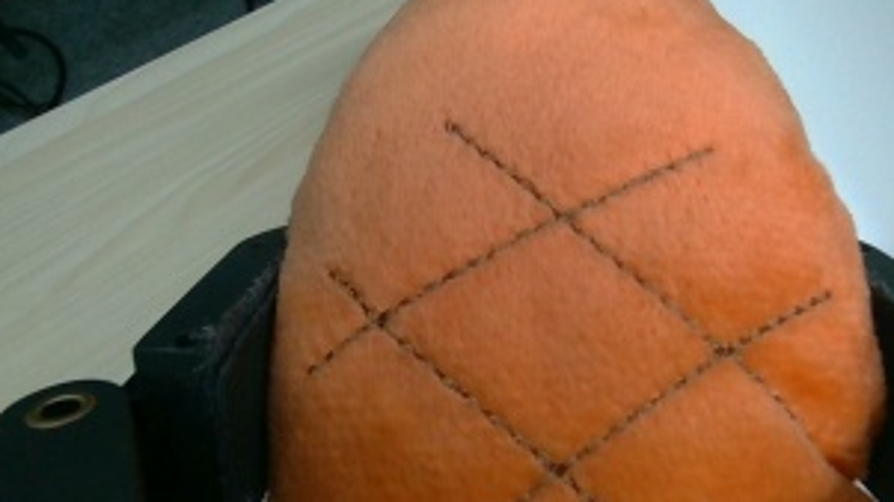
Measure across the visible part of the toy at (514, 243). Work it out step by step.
True size ~ 6.2 cm
Edges: (289, 243), (853, 243)
Apparent size = 853 - 289 = 564 px
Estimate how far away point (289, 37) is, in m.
0.403
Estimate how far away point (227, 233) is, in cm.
33.7
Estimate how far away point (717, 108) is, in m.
0.066
